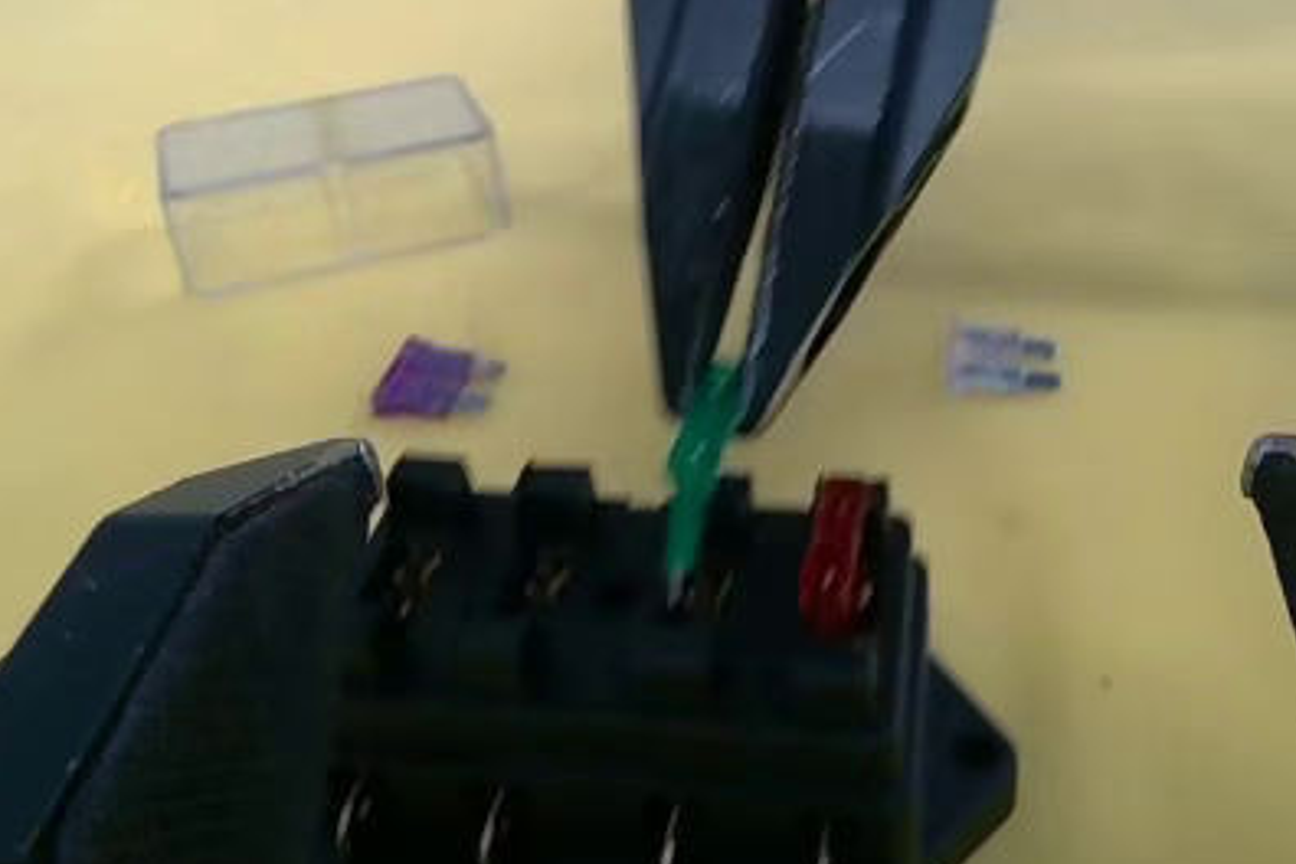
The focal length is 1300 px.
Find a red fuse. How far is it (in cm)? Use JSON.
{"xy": [836, 580], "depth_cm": 12.5}
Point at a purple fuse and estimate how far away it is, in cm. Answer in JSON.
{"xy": [427, 384], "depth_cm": 21.9}
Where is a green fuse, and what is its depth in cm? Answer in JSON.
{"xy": [711, 417], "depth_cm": 12.3}
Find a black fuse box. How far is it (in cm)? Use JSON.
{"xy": [603, 777], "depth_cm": 12.6}
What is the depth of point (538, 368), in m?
0.223
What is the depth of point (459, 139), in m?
0.257
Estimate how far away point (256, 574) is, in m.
0.078
